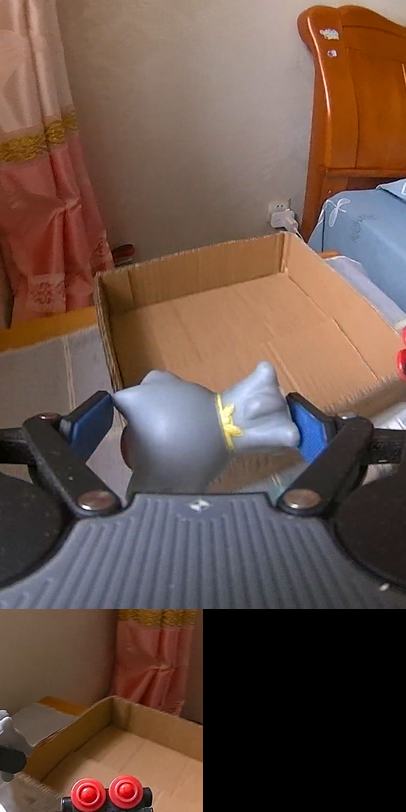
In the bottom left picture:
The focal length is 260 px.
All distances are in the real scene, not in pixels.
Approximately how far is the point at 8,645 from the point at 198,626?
73.9 centimetres

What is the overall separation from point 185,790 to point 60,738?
0.649 feet

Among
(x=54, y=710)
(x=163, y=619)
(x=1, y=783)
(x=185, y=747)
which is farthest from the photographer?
(x=163, y=619)

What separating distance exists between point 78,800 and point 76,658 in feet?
2.194

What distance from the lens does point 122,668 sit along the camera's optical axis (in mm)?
891

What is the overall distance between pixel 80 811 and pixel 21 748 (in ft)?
0.267

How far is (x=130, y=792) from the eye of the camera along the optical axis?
0.417 ft

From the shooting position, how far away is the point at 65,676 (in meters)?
0.746

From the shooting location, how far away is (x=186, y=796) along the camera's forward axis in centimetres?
35.3

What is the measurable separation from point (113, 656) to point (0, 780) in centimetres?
65.4

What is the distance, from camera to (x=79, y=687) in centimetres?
82.2

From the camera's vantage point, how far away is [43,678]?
675 mm

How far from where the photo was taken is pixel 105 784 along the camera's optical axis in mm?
363

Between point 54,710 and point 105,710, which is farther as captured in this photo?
point 54,710

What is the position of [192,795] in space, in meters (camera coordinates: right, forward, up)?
(0.133, 0.356, -0.120)

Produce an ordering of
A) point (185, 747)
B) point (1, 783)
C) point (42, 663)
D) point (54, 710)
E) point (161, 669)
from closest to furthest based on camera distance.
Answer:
point (1, 783)
point (185, 747)
point (54, 710)
point (42, 663)
point (161, 669)

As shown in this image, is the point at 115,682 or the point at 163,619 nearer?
the point at 163,619

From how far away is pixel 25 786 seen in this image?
0.929 ft

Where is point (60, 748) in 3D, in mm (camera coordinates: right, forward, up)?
(-60, 382, -54)

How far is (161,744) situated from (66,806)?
35.6cm

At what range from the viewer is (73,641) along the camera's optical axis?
72.1 cm

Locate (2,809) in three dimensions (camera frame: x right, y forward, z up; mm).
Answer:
(-138, 330, -131)
